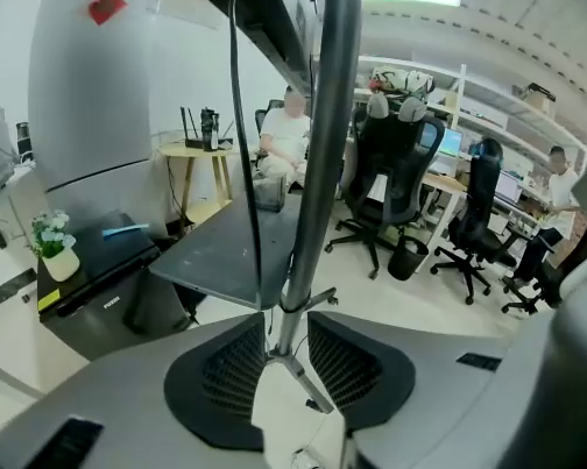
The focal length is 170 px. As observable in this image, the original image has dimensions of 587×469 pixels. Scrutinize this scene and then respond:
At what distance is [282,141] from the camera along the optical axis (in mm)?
1402

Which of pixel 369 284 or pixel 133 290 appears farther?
pixel 369 284

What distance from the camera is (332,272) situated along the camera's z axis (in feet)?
3.946

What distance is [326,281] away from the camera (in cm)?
114.0

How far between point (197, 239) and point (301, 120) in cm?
156.7

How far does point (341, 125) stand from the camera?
0.693 ft

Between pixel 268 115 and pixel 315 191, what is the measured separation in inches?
60.44

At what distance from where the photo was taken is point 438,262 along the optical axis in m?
1.463

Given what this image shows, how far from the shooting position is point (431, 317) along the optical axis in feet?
3.219

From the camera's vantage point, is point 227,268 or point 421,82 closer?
point 227,268

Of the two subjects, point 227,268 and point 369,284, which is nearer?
point 227,268

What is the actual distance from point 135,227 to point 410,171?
4.511ft

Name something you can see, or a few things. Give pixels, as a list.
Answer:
- low black counter (105, 260)

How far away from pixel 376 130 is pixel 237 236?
950mm

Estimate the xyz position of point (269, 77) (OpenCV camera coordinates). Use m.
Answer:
(-0.233, -1.635, 1.430)

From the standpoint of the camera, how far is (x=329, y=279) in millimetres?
1148

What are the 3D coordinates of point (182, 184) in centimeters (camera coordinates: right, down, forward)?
(-79.3, -35.2, 109.5)

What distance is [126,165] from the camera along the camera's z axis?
1.893ft
